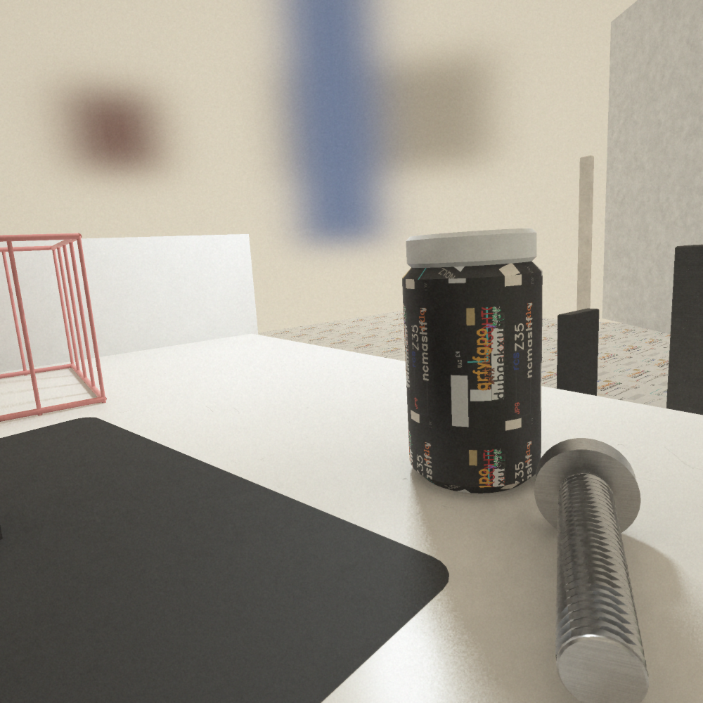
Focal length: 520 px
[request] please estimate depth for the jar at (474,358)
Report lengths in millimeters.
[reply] around 231 millimetres
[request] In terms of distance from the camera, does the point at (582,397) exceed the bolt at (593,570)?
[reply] yes
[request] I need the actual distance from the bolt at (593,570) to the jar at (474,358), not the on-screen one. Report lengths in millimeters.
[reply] around 107 millimetres
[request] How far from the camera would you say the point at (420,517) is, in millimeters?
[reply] around 230 millimetres
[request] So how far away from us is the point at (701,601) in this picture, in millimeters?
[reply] around 167 millimetres
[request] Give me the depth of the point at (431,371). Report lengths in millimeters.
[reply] around 242 millimetres
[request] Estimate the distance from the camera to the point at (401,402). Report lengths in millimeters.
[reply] around 407 millimetres
